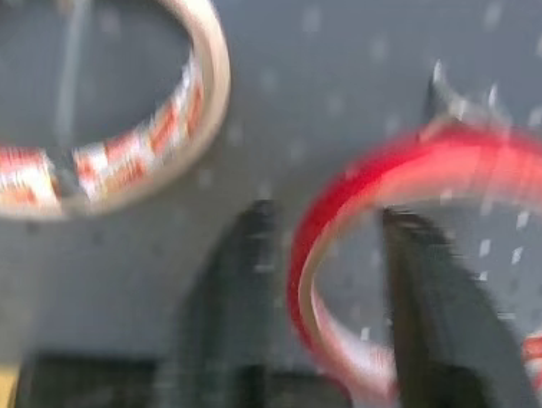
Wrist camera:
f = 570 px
The distance from the white tape roll located at (19, 20) to point (144, 255) is 12.4 cm.
The distance between the lens and the white tape roll located at (19, 20) is 14.5 cm.
The estimated distance from point (329, 107) to point (159, 33) is 6.4 cm.
Point (211, 38) lies at a distance from point (141, 242) of about 11.8 cm.
Along the camera's viewing axis, point (197, 242) is 24.5 cm out.
